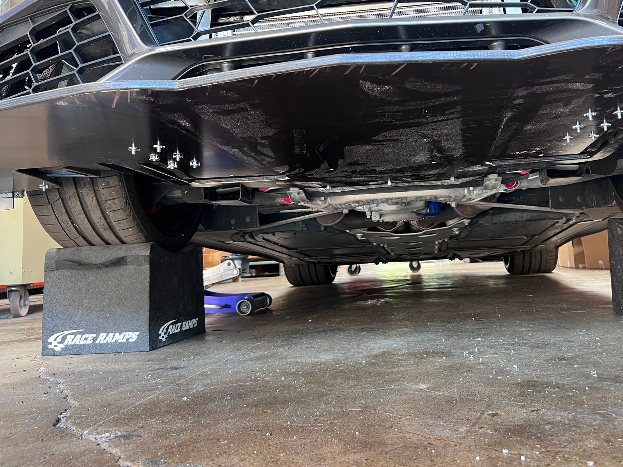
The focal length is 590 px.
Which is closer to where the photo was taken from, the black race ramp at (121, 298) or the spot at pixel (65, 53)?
spot at pixel (65, 53)
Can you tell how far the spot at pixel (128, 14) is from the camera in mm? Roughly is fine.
1044
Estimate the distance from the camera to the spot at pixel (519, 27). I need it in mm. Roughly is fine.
973
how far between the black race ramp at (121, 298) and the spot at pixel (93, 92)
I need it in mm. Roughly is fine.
779
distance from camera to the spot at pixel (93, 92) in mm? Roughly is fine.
969
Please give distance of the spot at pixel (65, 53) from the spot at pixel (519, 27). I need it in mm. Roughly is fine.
830
